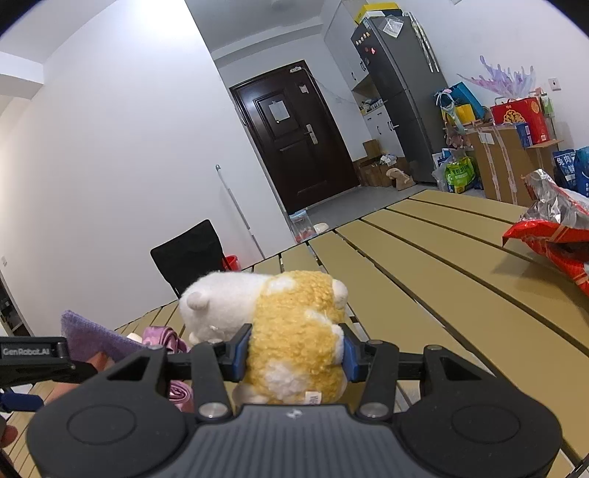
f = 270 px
So how far is the spot at pixel (91, 281) from the spot at pixel (165, 186)? (in cm) Round it. Don't use digits.
One hundred one centimetres
Compare the depth of the spot at pixel (261, 198) and the spot at pixel (424, 371). Which is farther?
The spot at pixel (261, 198)
Find the distance between the spot at pixel (279, 292) and the camera. (in cm) Round it. Don't use digits.
Fifteen centimetres
Taking depth into account, what's the distance between the spot at pixel (412, 149) and the spot at pixel (279, 292)? (in cm) Round it. Don't use digits.
Two hundred eighty-six centimetres
Give me the depth of the spot at pixel (165, 186). (in cm) Round it. Don't use digits.
One hundred sixty centimetres
What distance separates the spot at pixel (187, 109) from the camera? (in cm) Round it. Don't use digits.
One hundred forty-six centimetres
